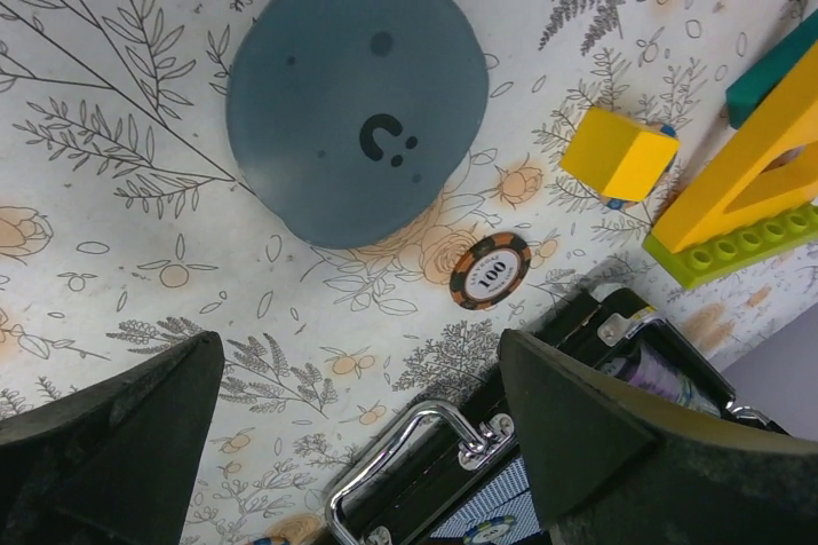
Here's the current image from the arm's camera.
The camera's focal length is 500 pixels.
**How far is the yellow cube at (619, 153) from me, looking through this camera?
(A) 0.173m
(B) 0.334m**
(A) 0.173m

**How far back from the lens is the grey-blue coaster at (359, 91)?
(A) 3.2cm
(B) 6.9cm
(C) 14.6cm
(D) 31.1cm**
(C) 14.6cm

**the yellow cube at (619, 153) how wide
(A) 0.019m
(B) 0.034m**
(B) 0.034m

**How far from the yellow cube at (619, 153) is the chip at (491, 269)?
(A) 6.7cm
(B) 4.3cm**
(A) 6.7cm

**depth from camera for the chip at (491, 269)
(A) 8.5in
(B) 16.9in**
(A) 8.5in

